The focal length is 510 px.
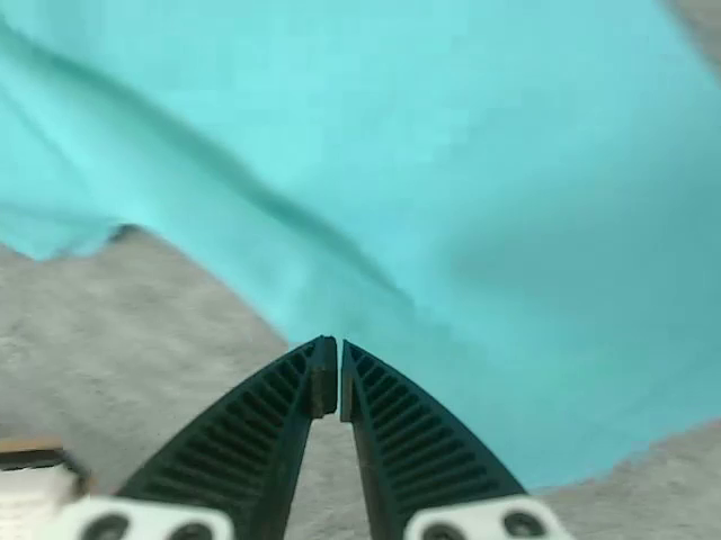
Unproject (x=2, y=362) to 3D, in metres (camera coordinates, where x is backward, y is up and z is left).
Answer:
(-0.205, -0.037, 0.149)

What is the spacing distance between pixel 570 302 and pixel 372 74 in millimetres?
100

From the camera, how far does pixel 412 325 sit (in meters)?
0.174

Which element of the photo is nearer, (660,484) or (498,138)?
(498,138)

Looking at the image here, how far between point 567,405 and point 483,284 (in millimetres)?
63

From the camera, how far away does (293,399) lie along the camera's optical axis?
0.110 meters

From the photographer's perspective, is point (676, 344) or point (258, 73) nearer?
point (258, 73)

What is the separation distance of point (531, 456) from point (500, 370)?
0.161 ft

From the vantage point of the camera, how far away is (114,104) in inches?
6.05

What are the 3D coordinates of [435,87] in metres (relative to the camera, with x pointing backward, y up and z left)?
(-0.146, 0.053, -0.018)

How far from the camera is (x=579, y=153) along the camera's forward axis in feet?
0.498

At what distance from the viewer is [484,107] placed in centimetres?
14.7

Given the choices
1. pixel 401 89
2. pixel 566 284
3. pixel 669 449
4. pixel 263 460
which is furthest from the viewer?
pixel 669 449

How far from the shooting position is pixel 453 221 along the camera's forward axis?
0.164m

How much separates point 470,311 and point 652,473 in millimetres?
111

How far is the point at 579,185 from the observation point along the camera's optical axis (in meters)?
0.156

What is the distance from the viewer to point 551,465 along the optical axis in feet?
0.692

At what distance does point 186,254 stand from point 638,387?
6.70 inches

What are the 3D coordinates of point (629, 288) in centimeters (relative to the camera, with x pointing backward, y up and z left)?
(-17.1, -0.6, -8.6)

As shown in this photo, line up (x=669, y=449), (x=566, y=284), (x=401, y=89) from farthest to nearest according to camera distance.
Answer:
(x=669, y=449) > (x=566, y=284) > (x=401, y=89)

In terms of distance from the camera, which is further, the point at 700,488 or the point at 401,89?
the point at 700,488

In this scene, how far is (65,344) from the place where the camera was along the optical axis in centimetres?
19.8

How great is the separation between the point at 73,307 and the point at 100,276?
19 mm
